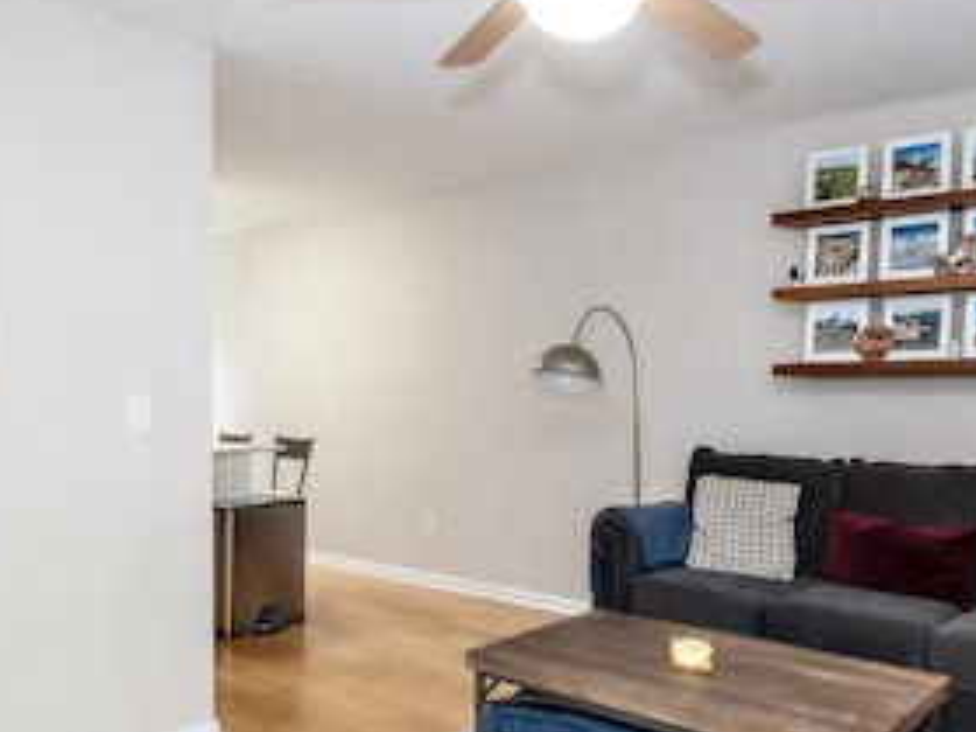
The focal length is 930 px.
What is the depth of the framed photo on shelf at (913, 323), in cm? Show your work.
Opposite edges: (884, 323), (952, 323)
Physical size ~ 27.9 cm
Size in pixels = 952 - 884 = 68 px
Distance from the camera = focal length * physical size / size in pixels = 930 * 27.9 / 68 = 381.6 cm
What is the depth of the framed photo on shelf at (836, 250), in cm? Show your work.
Opposite edges: (804, 253), (869, 253)
Physical size ~ 27.8 cm
Size in pixels = 869 - 804 = 65 px
Distance from the camera = focal length * physical size / size in pixels = 930 * 27.8 / 65 = 397.8 cm
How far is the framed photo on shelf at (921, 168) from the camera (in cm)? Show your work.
Opposite edges: (882, 164), (952, 164)
Physical size ~ 28.6 cm
Size in pixels = 952 - 882 = 70 px
Distance from the camera = focal length * physical size / size in pixels = 930 * 28.6 / 70 = 380.0 cm
